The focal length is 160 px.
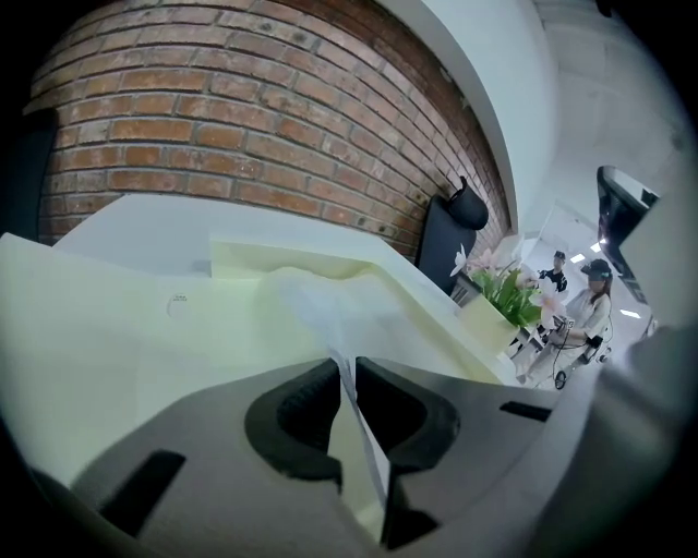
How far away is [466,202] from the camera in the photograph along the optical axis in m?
0.567

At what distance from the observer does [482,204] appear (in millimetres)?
639

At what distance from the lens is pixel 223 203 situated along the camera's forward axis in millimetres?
329

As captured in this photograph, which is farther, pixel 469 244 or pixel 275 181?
pixel 469 244

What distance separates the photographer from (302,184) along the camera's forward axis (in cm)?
40.6

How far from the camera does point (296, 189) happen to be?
407 millimetres

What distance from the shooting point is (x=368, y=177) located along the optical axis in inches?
18.63

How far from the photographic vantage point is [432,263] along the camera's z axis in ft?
2.213

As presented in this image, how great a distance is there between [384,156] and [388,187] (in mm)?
112

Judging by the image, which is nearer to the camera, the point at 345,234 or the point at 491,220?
the point at 345,234

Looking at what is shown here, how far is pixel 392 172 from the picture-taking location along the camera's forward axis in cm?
49.6

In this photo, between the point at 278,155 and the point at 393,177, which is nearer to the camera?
the point at 278,155

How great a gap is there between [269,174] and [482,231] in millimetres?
1549

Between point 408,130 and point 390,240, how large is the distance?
43.1 cm

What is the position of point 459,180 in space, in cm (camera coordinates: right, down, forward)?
(55.7, -48.8, 65.4)

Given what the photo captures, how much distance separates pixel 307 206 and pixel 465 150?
77.1 centimetres

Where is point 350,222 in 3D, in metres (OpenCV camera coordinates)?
(0.010, -0.193, 0.556)
